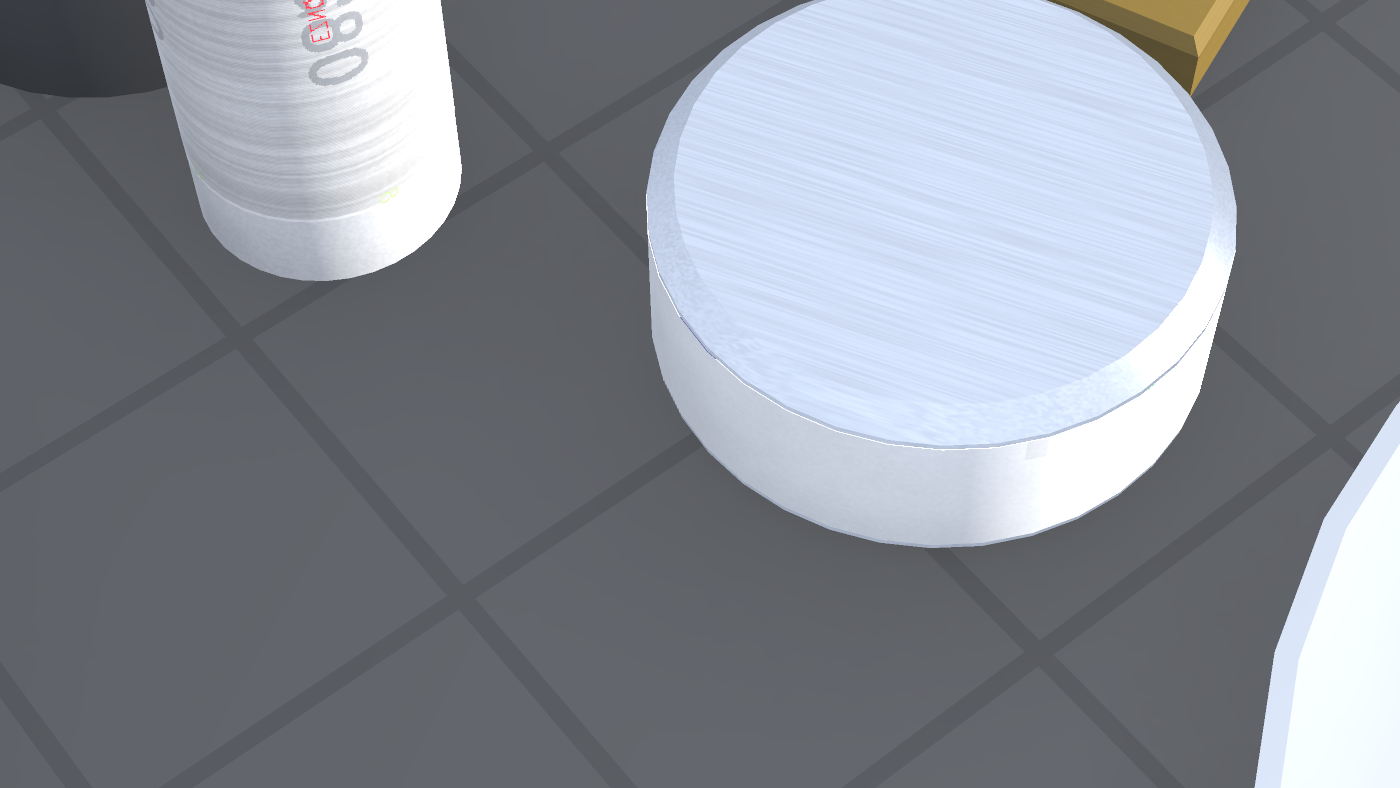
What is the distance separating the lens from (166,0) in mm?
373

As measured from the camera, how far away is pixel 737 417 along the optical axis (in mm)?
378

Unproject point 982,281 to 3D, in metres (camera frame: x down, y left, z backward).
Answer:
(-0.016, -0.039, -0.373)

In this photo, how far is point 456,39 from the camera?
44.6 centimetres

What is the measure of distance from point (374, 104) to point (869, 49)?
7.3 cm

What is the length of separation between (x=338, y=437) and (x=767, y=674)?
0.07 metres

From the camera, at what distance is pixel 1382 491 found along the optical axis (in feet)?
1.13

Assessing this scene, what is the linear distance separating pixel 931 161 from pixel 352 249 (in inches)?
3.61

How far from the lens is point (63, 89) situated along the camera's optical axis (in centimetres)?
43.8

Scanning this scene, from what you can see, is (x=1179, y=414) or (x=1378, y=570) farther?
(x=1179, y=414)

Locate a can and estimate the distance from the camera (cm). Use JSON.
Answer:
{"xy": [936, 264], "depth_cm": 37.5}

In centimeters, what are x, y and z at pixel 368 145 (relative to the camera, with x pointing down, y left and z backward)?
(-3.7, 4.9, -39.5)

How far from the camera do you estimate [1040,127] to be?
0.39m

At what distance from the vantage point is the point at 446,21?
0.45 m

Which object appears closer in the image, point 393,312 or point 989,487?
point 989,487

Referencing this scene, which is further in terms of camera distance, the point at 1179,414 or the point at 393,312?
the point at 393,312

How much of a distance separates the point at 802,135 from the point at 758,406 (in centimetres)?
4.3

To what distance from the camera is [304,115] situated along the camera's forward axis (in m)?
0.39
